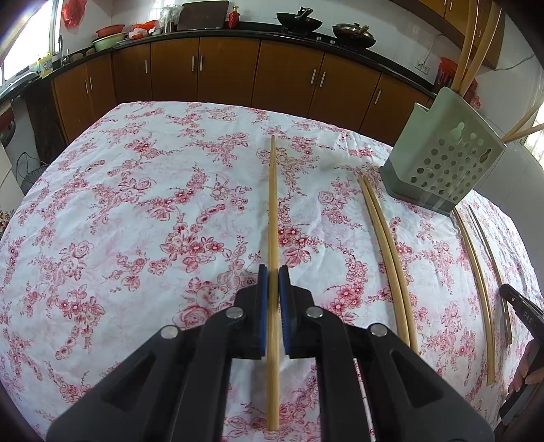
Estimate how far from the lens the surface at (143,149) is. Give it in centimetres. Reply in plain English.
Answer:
Seen from the camera, the surface at (143,149) lies at a depth of 18.7 cm.
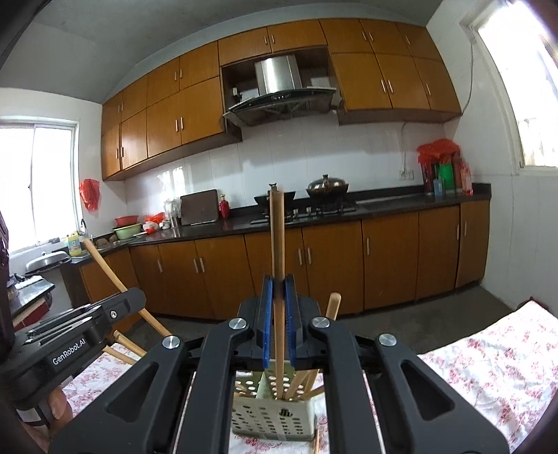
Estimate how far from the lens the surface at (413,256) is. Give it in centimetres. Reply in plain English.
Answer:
Seen from the camera, the surface at (413,256) lies at a depth of 121.5 cm.
